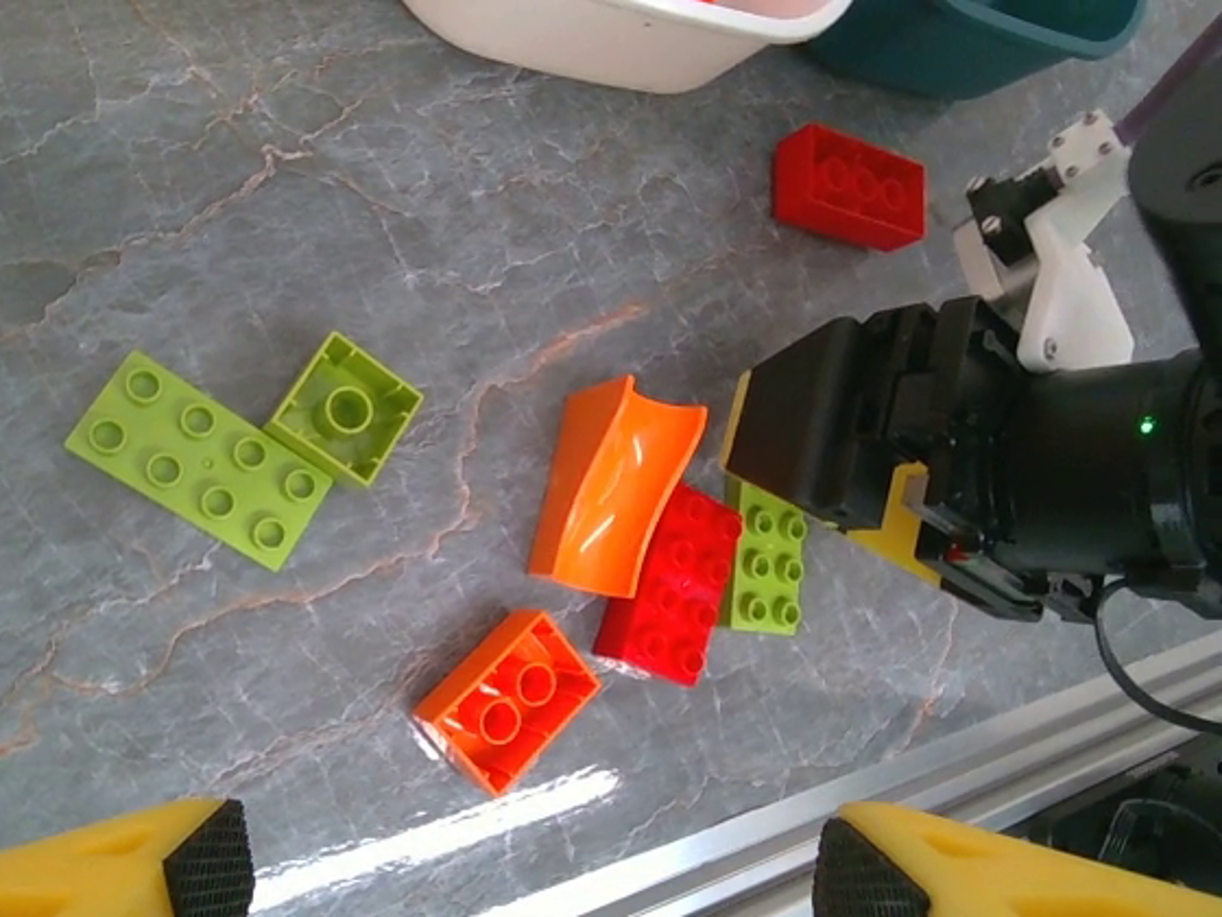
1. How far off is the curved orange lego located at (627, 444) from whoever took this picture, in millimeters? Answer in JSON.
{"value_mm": 272}
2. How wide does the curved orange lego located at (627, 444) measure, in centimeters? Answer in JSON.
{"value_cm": 3.9}
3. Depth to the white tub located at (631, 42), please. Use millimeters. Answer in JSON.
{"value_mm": 270}
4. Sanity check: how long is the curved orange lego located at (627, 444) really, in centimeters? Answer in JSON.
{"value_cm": 6.5}
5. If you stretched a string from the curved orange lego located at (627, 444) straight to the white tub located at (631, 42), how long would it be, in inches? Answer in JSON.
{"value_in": 5.0}
